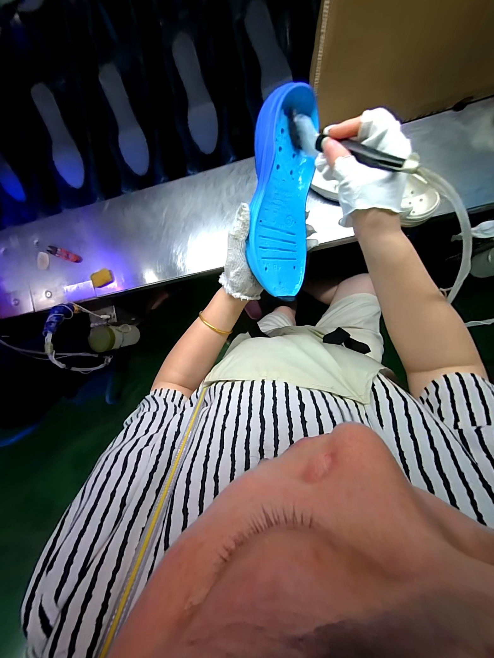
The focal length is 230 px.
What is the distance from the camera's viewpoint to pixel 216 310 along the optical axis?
348 mm

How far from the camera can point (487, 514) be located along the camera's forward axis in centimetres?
14.3

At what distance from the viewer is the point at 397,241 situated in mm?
247

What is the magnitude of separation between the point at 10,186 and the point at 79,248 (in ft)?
1.038

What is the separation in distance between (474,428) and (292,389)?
157 millimetres

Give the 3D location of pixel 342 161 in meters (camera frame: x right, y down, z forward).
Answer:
(0.096, -0.169, 0.231)

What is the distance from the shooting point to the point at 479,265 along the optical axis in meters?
0.612

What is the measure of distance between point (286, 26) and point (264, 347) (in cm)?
81.6

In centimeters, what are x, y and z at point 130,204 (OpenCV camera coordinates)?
(-29.6, -31.7, 58.1)

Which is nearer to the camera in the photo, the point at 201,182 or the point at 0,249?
the point at 201,182

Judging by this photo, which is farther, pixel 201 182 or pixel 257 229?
pixel 201 182

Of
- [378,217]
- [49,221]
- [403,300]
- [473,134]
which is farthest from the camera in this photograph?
[49,221]

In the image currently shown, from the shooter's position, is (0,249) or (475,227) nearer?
(475,227)

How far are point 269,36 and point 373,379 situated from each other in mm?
757

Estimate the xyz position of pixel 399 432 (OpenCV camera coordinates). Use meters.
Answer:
(0.134, 0.091, 0.202)

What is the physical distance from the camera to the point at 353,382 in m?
0.249

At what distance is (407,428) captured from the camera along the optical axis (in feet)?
0.657

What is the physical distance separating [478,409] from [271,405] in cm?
20.1

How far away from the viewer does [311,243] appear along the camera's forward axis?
33.3cm

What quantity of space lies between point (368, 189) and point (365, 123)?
0.061 meters

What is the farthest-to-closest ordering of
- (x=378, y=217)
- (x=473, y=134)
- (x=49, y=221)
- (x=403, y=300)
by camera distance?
1. (x=49, y=221)
2. (x=473, y=134)
3. (x=403, y=300)
4. (x=378, y=217)

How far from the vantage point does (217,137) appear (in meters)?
0.591

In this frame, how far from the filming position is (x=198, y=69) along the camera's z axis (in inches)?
20.89
